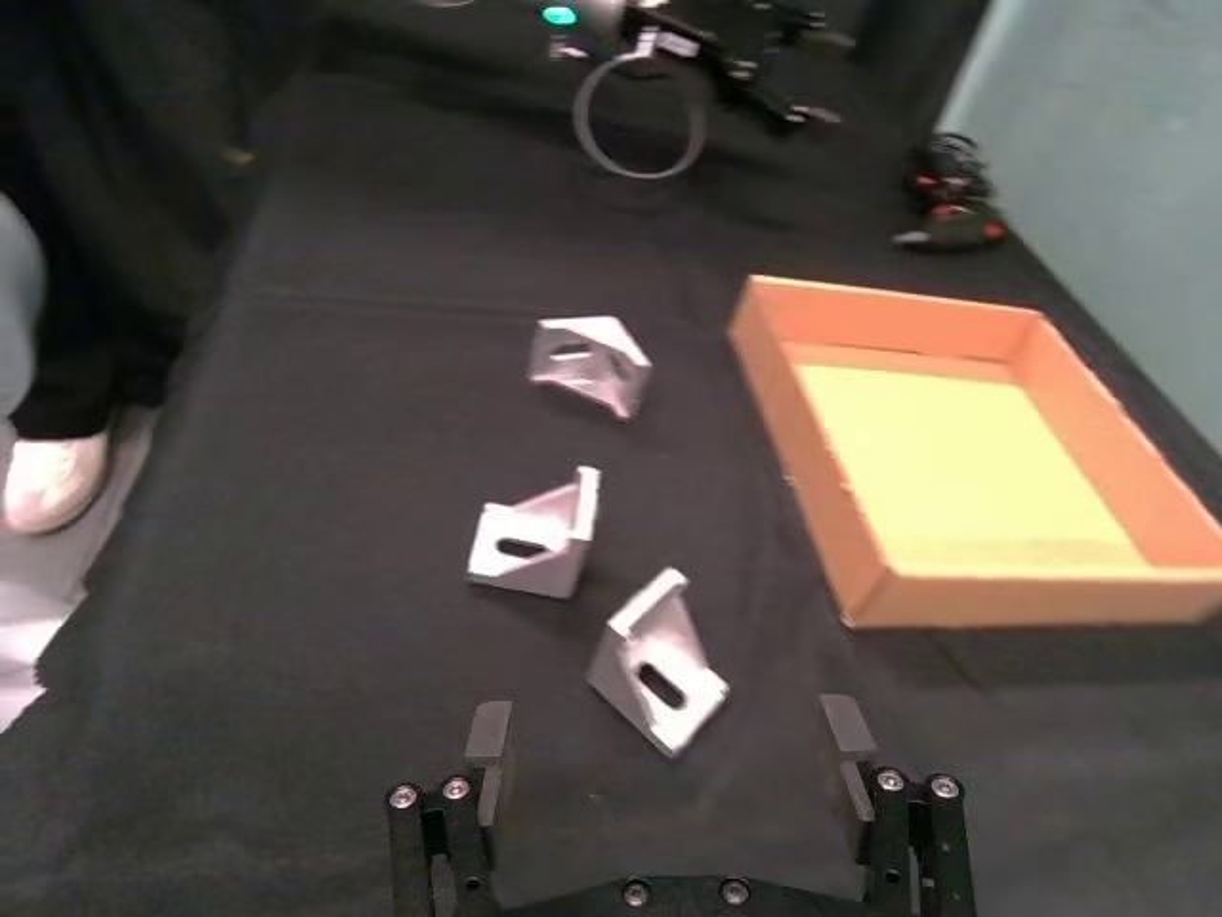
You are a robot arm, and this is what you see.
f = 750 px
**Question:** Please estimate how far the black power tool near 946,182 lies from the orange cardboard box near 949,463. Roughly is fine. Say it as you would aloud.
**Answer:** Two hundred ninety-eight millimetres.

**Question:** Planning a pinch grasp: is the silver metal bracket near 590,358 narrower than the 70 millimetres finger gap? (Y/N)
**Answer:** Y.

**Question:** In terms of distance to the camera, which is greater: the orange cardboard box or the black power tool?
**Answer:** The black power tool.

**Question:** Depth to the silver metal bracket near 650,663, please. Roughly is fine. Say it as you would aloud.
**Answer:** Two hundred seventy-four millimetres.

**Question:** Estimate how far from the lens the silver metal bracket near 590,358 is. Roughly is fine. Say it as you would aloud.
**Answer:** Three hundred sixty-six millimetres.

